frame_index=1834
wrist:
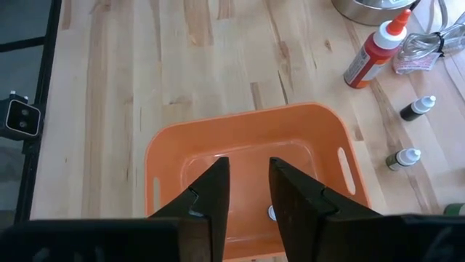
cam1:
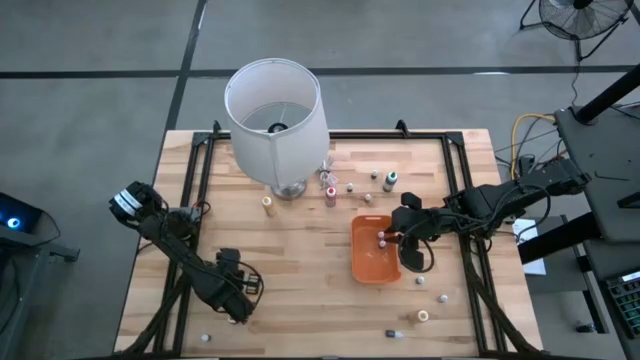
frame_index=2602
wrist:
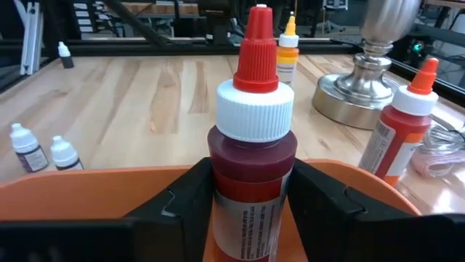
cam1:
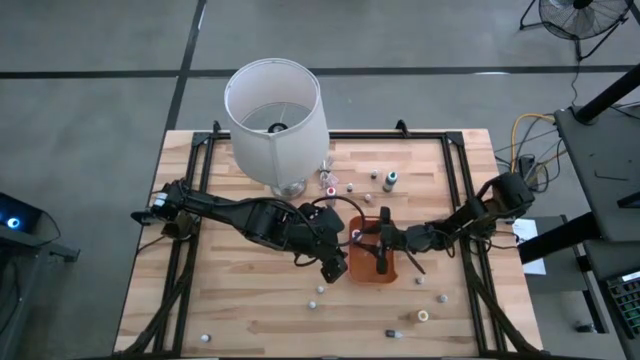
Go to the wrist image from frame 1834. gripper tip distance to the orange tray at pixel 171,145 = 7.1 inches
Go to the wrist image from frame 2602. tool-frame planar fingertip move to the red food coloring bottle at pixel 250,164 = left 0.2 inches, up 0.7 inches
